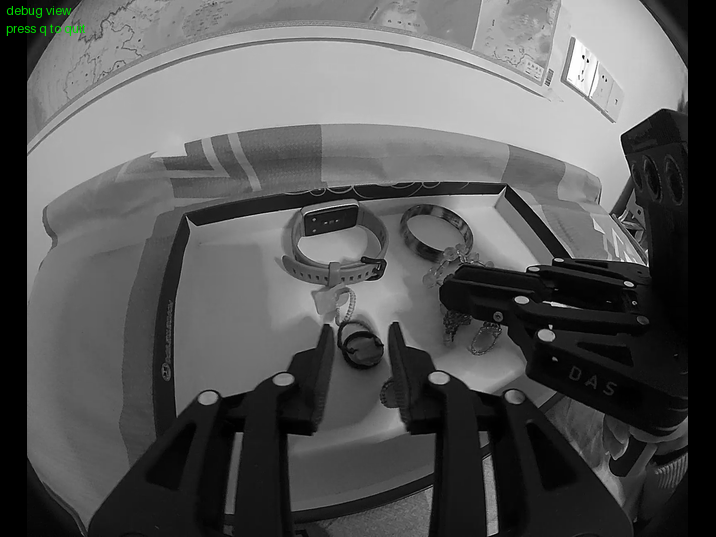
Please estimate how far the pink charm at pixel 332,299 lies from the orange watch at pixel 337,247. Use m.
~0.046 metres
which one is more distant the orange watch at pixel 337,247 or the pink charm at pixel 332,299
the orange watch
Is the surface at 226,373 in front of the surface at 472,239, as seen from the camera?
yes
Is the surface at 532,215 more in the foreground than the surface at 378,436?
no
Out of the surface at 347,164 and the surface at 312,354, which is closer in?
the surface at 312,354
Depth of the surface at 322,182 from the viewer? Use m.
~0.259 metres
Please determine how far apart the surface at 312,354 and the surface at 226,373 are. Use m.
~0.059 metres
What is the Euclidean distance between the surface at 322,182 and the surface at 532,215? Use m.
~0.219 metres
